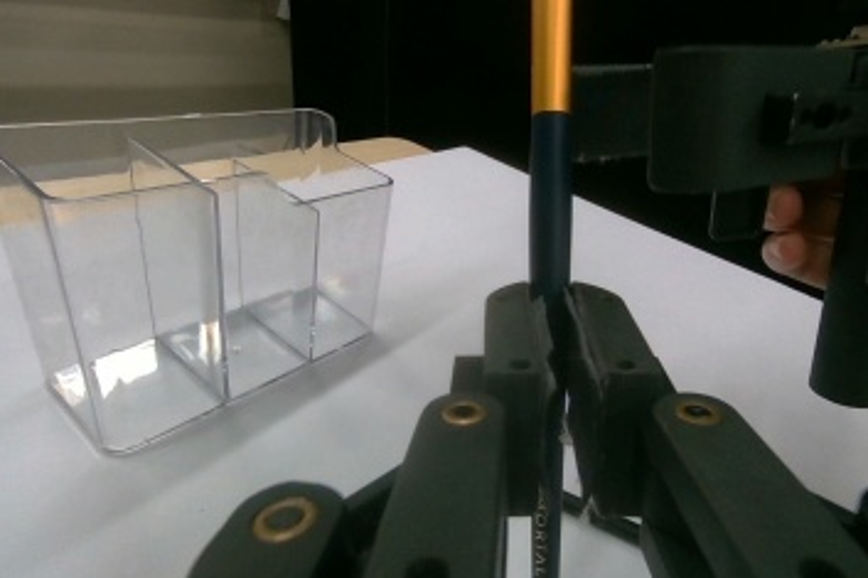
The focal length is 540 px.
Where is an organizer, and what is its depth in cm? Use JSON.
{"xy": [193, 227], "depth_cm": 17.1}
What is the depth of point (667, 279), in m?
0.413
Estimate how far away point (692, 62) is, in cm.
8.7
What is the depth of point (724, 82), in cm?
8.6
